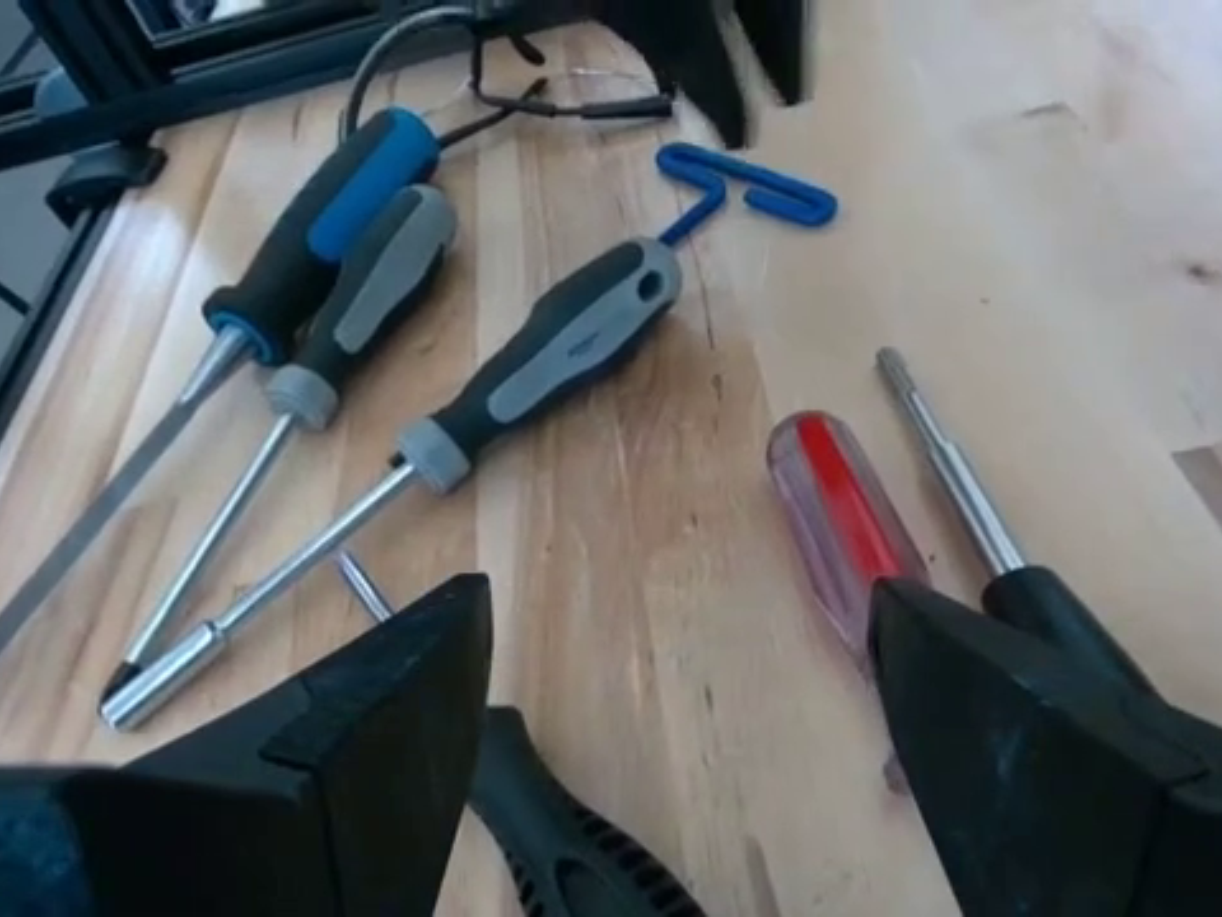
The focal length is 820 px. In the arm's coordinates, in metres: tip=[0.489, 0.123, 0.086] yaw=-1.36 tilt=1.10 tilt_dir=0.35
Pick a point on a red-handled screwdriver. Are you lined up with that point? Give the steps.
Red-handled screwdriver: pixel (849, 531)
Where the gripper would land if lowered straight down: (759, 810)
Gap right in the picture ≈ 0.028 m
Gap up in the picture ≈ 0.051 m
Picture right, in the arm's axes = (cos(yaw), sin(yaw)) = (cos(-1.36), sin(-1.36)) = (0.209, -0.978)
Picture up, in the arm's axes = (-sin(yaw), cos(yaw)) = (0.978, 0.209)
Move = gap right * picture right + gap up * picture up = 0.028 * (0.209, -0.978) + 0.051 * (0.978, 0.209) = (0.056, -0.017) m
New position = tip + move = (0.489, 0.123) + (0.056, -0.017) = (0.545, 0.106) m
Distance to move = sqrt(0.056^2 + (-0.017)^2) = 0.059 m
Lined up (within 0.02 m)? 0.059 >= 0.02, so no
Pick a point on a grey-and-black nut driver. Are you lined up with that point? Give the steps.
Grey-and-black nut driver: pixel (515, 357)
Where the gripper would land if lowered straight down: (759, 810)
Gap right in the picture ≈ -0.052 m
Gap up in the picture ≈ 0.119 m
Picture right, in the arm's axes = (cos(yaw), sin(yaw)) = (cos(-1.36), sin(-1.36)) = (0.209, -0.978)
Picture up, in the arm's axes = (-sin(yaw), cos(yaw)) = (0.978, 0.209)
Move = gap right * picture right + gap up * picture up = -0.052 * (0.209, -0.978) + 0.119 * (0.978, 0.209) = (0.106, 0.076) m
New position = tip + move = (0.489, 0.123) + (0.106, 0.076) = (0.595, 0.199) m
Distance to move = sqrt(0.106^2 + 0.076^2) = 0.130 m
Lined up (within 0.02 m)? 0.130 >= 0.02, so no
